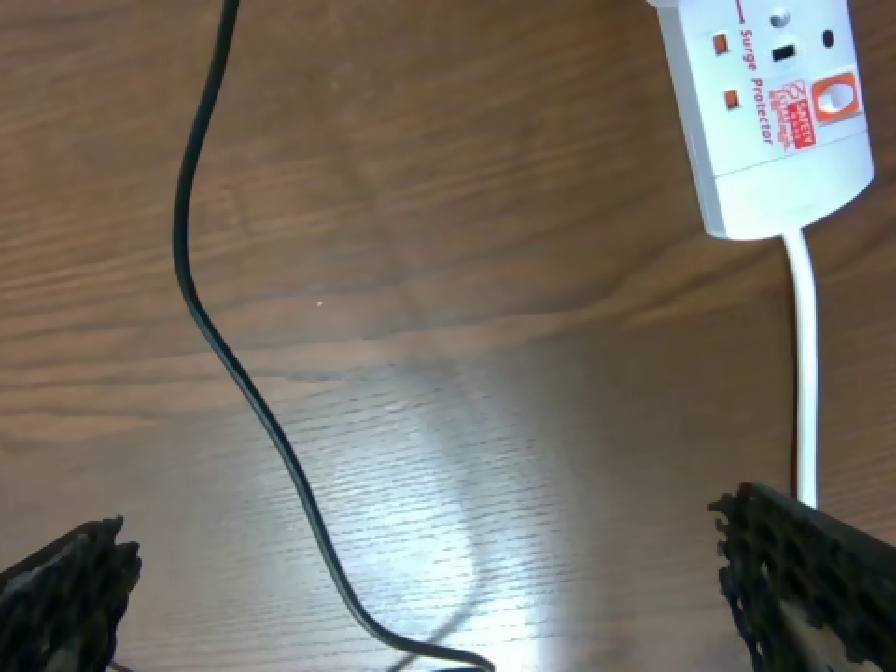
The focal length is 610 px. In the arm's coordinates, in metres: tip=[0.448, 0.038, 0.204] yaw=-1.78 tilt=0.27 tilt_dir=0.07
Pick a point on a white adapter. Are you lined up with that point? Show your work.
White adapter: at (760, 53)
Where the gripper would land: (433, 331)
Error right in the picture ~ 0.131 m
Error up in the picture ~ 0.121 m
Picture right, in the arm's axes = (cos(yaw), sin(yaw)) = (cos(-1.78), sin(-1.78)) = (-0.208, -0.978)
Picture up, in the arm's axes = (-sin(yaw), cos(yaw)) = (0.978, -0.208)
Move = error right * picture right + error up * picture up = 0.131 * (-0.208, -0.978) + 0.121 * (0.978, -0.208) = (0.091, -0.153) m
Target = tip + move = (0.448, 0.038) + (0.091, -0.153) = (0.539, -0.115) m
Length of the move = sqrt(0.091**2 + (-0.153)**2) = 0.178 m
Lined up (within 0.02 m)? 0.178 >= 0.02, so no
